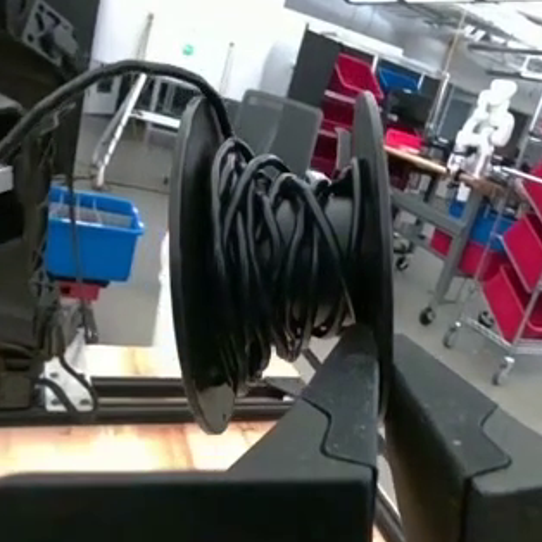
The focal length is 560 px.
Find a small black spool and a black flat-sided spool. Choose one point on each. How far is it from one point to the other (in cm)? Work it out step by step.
Small black spool: at (352, 283), depth ≈ 11.5 cm
Black flat-sided spool: at (211, 394), depth ≈ 11.3 cm
Gap in the image plane ≈ 3.6 cm
Depth gap = 11.5 − 11.3 = 0.2 cm
Straight-line distance = √(gap in the image plane² + depth gap²) = √(3.6² + 0.2²) = 3.6 cm
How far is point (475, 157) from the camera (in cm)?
342.0
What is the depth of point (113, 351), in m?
0.775
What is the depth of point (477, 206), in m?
3.441
